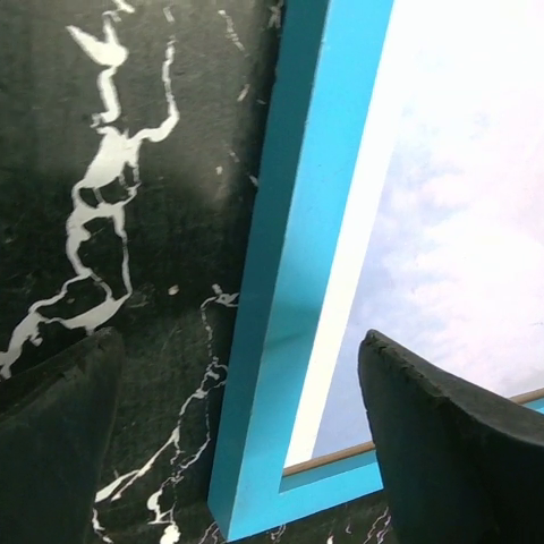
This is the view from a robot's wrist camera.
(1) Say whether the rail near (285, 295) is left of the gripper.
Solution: No.
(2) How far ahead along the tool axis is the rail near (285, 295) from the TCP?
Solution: 9 mm.
